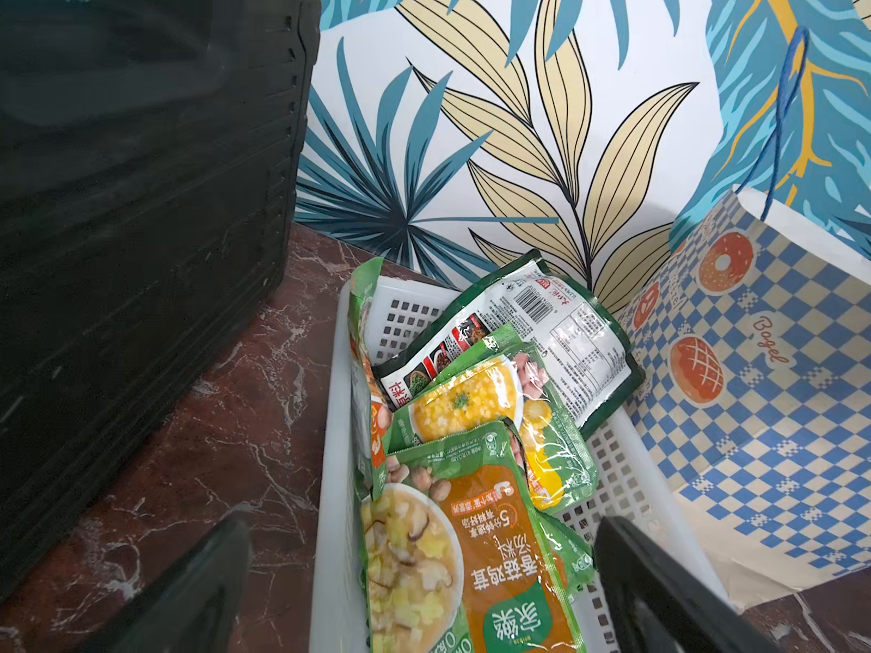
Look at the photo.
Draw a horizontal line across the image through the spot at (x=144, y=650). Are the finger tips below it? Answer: No.
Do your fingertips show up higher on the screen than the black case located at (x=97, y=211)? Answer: No.
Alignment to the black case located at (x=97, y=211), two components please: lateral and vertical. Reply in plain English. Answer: Shift 5 inches left and 2 inches up.
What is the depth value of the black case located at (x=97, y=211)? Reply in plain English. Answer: Looks like 6 inches.
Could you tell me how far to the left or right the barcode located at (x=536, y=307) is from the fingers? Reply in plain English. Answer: From here, 4 inches right.
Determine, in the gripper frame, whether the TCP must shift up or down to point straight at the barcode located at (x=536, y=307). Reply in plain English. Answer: It's down.
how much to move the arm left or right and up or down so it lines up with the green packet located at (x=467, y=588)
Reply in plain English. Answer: I'd say 1 inch right and 6 inches down.
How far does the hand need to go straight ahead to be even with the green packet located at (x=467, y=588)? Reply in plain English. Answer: Approx. 3 inches.
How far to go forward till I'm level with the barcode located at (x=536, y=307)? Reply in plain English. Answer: Estimated 10 inches.
